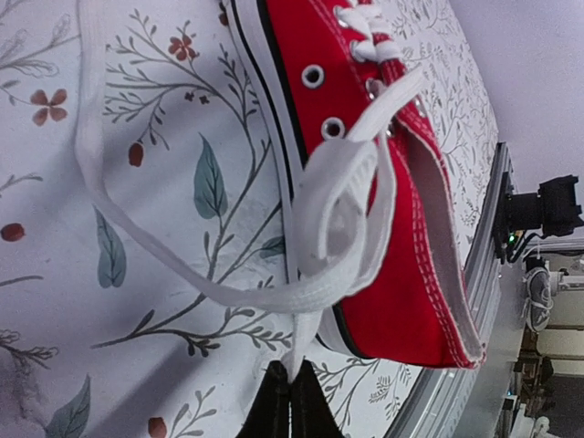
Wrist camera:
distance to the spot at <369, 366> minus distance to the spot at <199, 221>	2.4 in
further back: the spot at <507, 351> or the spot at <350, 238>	the spot at <507, 351>
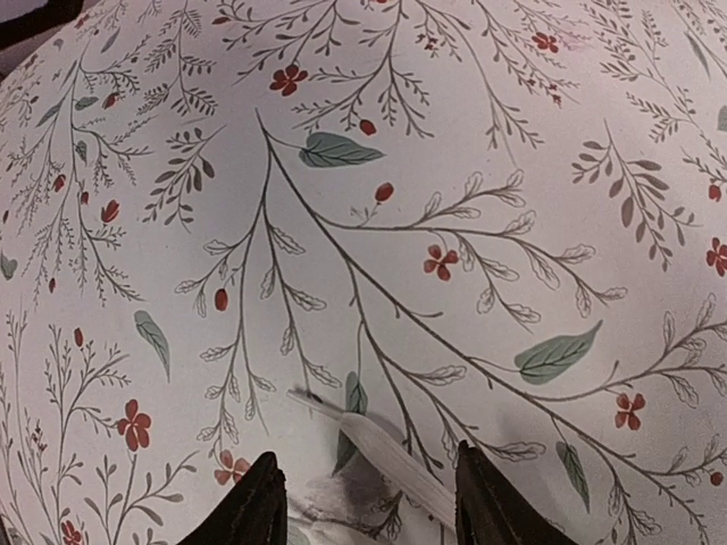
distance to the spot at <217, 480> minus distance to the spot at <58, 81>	-3.2 in
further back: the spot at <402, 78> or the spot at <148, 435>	the spot at <402, 78>
